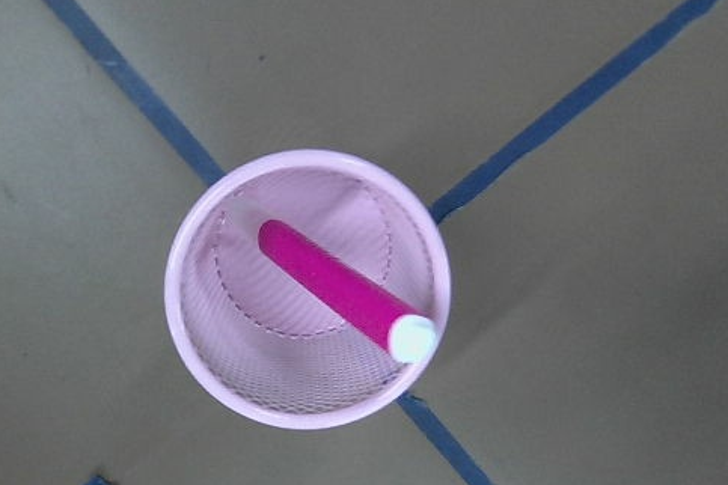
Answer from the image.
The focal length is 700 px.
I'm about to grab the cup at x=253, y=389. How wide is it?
I'd put it at 0.091 m.

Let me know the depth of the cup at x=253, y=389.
Looks like 0.246 m.

